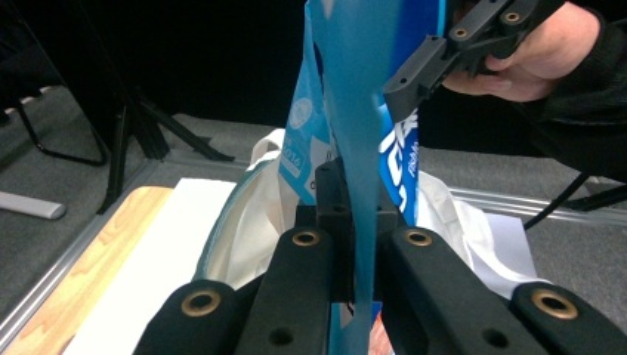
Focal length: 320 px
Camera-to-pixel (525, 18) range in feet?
The depth is 0.5 feet.

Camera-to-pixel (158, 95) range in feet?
The depth is 4.7 feet.

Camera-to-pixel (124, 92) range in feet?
The depth is 4.1 feet.

